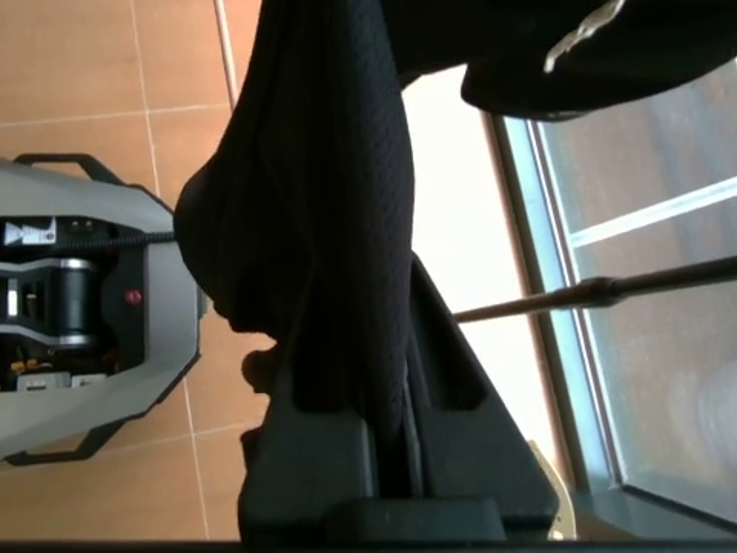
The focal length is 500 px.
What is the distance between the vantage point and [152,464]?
3.596ft

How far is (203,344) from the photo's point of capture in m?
1.184

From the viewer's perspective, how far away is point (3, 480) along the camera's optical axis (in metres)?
1.012

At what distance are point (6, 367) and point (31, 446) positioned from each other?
8.10 inches

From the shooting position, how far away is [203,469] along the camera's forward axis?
112.7cm

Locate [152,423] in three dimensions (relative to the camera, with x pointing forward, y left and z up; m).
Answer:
(1.117, 0.502, -0.342)

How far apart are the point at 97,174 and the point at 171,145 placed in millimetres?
269

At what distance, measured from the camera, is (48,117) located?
1155mm

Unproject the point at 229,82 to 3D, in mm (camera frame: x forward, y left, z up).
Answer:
(1290, 368, 516)

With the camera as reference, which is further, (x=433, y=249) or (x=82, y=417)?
(x=433, y=249)

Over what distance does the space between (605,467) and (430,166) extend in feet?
2.947

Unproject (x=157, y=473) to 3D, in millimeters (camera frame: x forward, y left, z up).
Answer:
(1094, 482, -452)

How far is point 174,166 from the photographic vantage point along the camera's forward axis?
3.999 feet

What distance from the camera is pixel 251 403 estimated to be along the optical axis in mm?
1195

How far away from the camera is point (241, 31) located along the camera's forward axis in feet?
4.328

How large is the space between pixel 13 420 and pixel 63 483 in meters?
0.261

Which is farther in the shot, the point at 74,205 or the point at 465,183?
the point at 465,183

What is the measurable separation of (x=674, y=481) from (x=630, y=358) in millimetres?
299

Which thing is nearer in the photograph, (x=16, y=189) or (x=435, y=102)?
(x=16, y=189)

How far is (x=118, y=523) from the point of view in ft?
3.461

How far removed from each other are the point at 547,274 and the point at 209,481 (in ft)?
3.239
